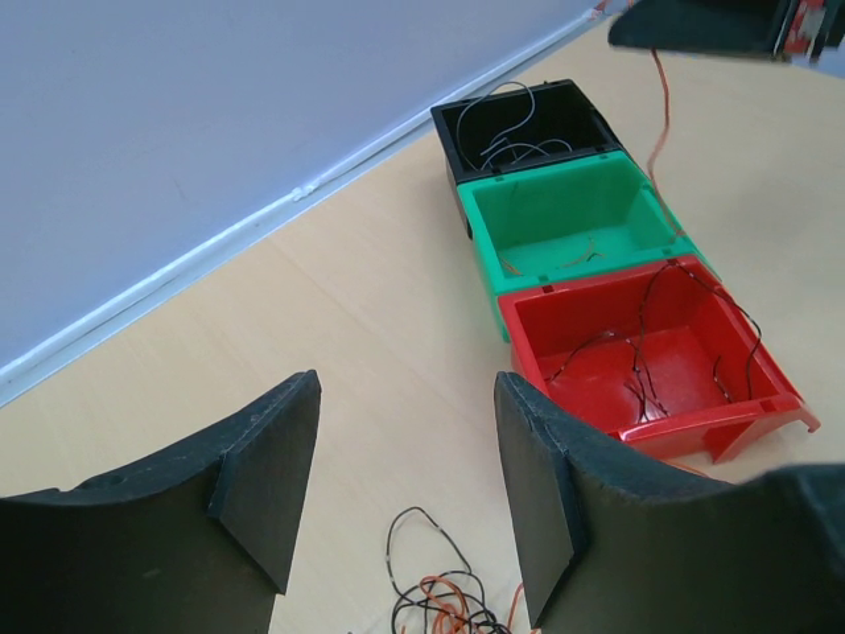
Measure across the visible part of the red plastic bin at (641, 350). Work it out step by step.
Real size ~ 12.7 cm
Edge pixels: (638, 267), (679, 455)
Size in the image = sqrt((679 - 638)**2 + (455 - 267)**2) = 192 px
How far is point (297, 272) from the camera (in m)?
0.49
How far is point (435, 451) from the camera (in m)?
0.37
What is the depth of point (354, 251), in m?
0.50
